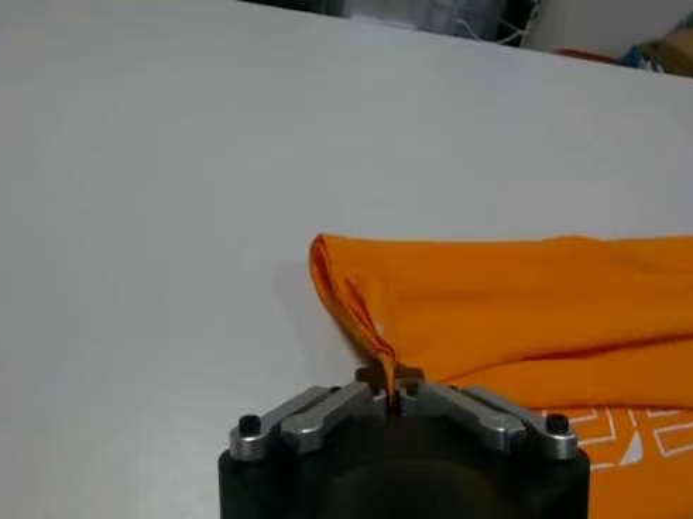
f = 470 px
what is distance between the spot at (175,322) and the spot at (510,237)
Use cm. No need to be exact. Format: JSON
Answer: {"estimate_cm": 23}
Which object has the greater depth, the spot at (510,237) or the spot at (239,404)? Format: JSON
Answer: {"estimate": "spot at (510,237)"}
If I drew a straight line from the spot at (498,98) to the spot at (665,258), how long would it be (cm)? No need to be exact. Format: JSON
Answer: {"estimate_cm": 24}
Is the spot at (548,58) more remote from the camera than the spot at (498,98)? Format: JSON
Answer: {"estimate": true}
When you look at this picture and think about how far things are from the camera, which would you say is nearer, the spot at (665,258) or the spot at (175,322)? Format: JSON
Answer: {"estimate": "spot at (175,322)"}
